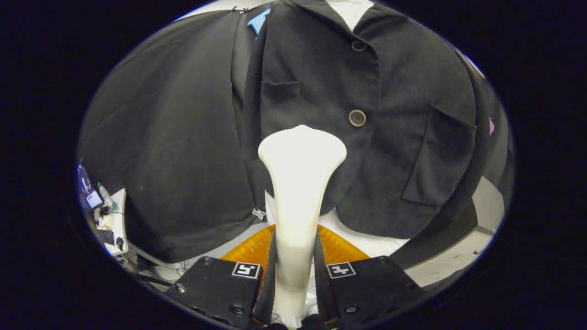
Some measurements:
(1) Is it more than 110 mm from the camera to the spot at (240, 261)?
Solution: Nope.
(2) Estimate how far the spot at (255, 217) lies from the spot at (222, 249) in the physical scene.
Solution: 112 mm.
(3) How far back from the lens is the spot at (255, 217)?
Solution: 292 mm.
